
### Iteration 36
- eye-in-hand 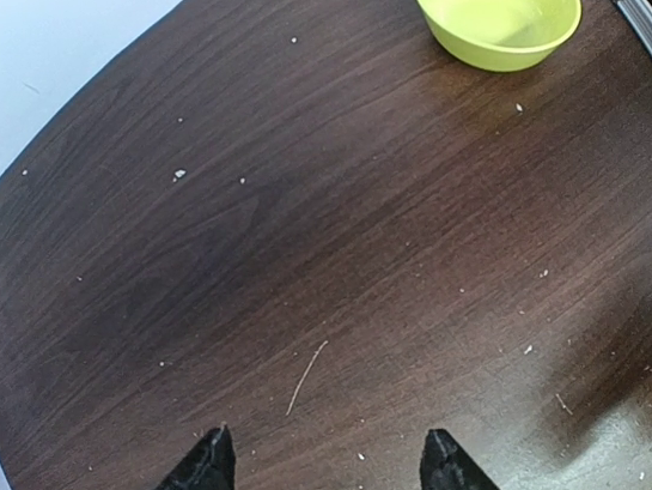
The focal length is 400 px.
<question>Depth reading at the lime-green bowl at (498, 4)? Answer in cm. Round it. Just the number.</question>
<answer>25</answer>

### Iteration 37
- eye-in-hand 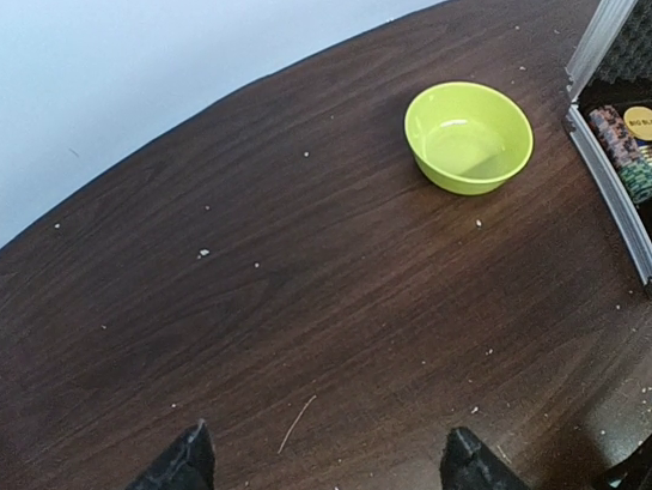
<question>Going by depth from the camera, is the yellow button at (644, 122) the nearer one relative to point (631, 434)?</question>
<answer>no</answer>
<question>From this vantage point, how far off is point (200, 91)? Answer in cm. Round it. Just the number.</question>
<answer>43</answer>
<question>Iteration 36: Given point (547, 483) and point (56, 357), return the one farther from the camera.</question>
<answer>point (56, 357)</answer>
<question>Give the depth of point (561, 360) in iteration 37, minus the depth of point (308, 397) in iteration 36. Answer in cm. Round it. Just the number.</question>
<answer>4</answer>
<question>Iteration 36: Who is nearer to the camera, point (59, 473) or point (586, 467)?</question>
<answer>point (586, 467)</answer>
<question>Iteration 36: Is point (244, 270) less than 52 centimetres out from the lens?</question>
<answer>yes</answer>
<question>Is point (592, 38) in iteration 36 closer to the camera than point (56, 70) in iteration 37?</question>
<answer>yes</answer>
